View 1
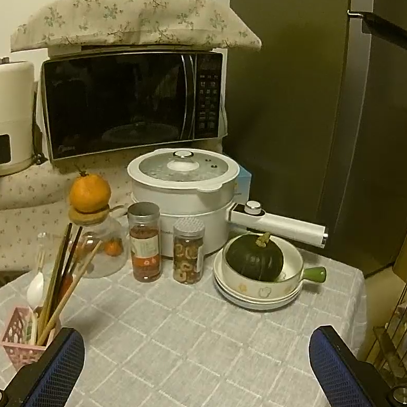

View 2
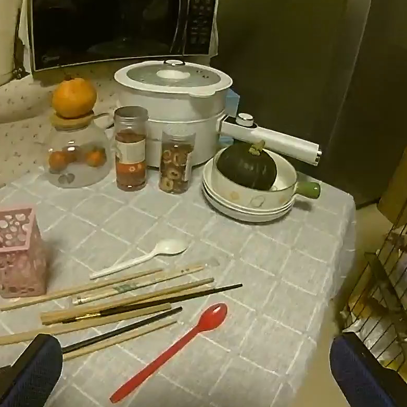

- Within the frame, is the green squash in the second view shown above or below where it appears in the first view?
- above
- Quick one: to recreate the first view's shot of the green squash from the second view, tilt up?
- yes
